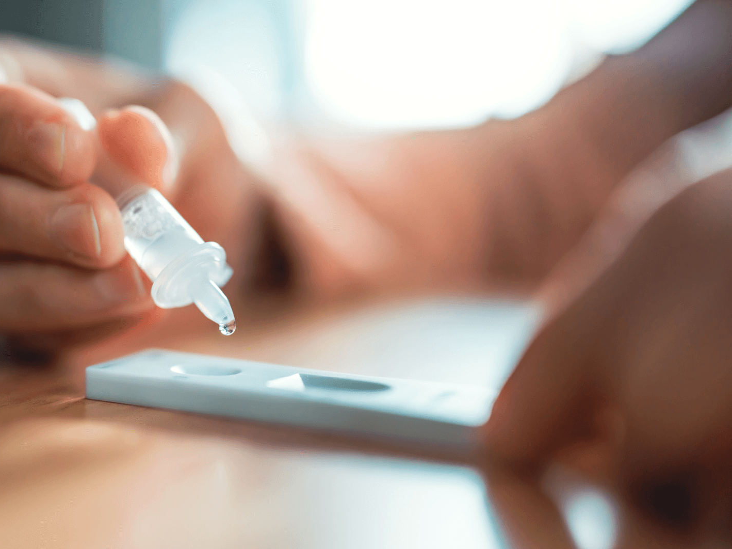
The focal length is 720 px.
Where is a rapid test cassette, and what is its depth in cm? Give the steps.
Pixel: (294, 398)
Endpoints: (87, 372), (486, 417)
Size in the image = sqrt((486 - 87)^2 + (417 - 372)^2) = 402 px
Physical size ≈ 5.3 cm
Depth = focal length * physical size / size in the image = 720 * 5.3 / 402 = 9.5 cm
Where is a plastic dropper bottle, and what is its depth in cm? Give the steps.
Pixel: (166, 243)
Endpoints: (61, 99), (231, 333)
Size in the image = sqrt((231 - 61)^2 + (333 - 99)^2) = 289 px
Physical size ≈ 4.5 cm
Depth = focal length * physical size / size in the image = 720 * 4.5 / 289 = 11.2 cm
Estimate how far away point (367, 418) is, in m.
0.088
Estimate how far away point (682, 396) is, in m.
0.067
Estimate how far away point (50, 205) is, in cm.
11.8
